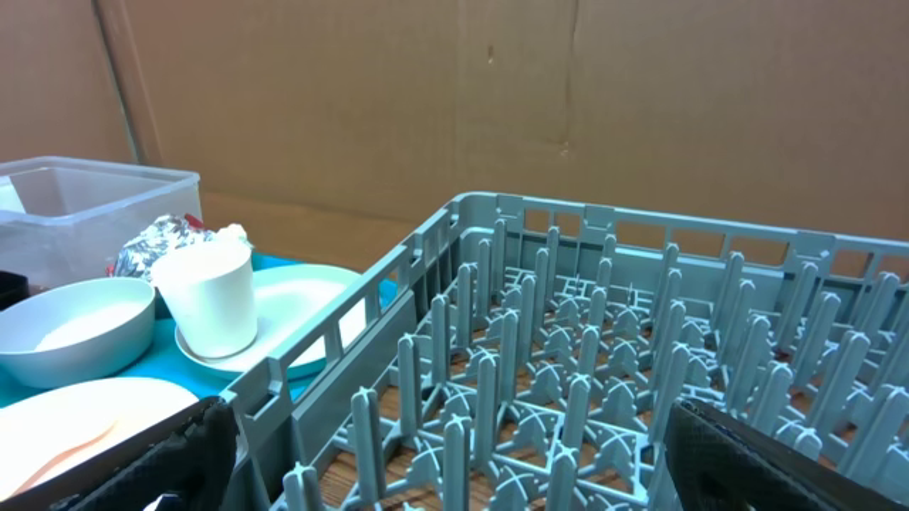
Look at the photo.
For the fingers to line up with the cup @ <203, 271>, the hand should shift 7.9 in left.
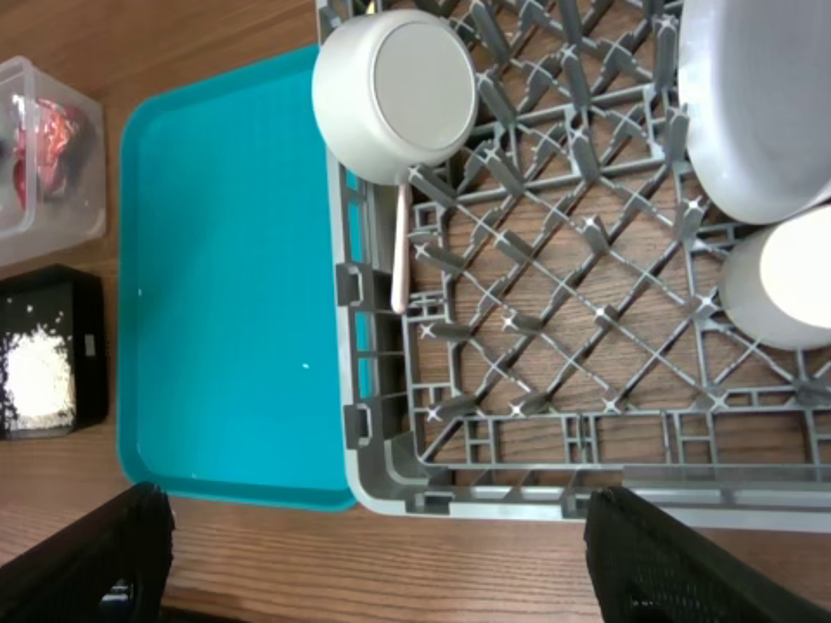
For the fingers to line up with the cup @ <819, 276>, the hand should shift 7.8 in right.
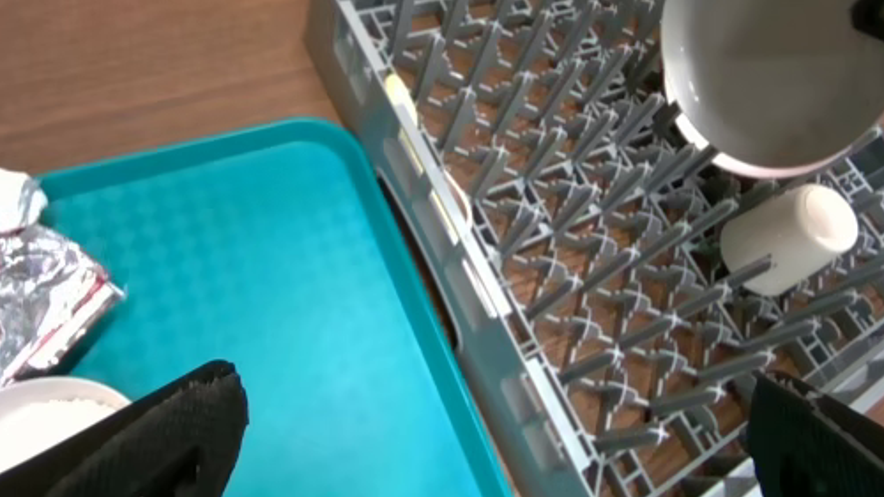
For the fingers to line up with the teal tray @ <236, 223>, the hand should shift 7.6 in left.
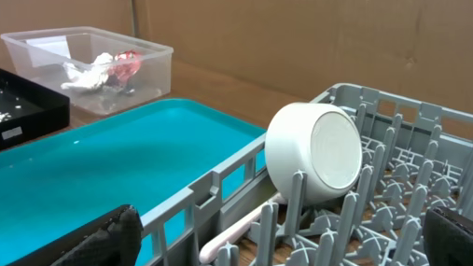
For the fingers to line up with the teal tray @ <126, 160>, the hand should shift 8.7 in left.
